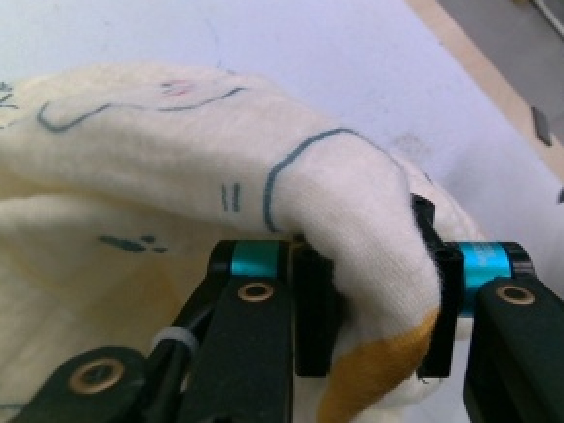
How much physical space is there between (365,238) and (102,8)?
0.594 ft

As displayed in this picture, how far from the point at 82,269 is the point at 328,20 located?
0.24 metres

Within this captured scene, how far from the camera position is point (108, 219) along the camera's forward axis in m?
0.09

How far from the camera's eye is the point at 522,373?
0.05m

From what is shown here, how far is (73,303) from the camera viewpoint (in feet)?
0.35

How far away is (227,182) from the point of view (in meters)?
0.08

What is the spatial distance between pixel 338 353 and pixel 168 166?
0.159 ft

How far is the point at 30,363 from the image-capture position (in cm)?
10.3

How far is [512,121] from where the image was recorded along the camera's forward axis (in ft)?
1.21

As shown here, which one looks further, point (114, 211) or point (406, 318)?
point (114, 211)

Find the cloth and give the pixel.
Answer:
(147, 195)

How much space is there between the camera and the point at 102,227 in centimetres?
9.3

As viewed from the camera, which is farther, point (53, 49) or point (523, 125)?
point (523, 125)

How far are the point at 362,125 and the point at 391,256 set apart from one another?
187mm

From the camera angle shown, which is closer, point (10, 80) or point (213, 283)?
point (213, 283)

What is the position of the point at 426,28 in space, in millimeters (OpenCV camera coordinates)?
(120, -153, 341)

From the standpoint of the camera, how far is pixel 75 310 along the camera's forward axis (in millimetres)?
108

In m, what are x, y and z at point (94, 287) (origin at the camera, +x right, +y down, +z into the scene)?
(-0.045, 0.018, 0.106)
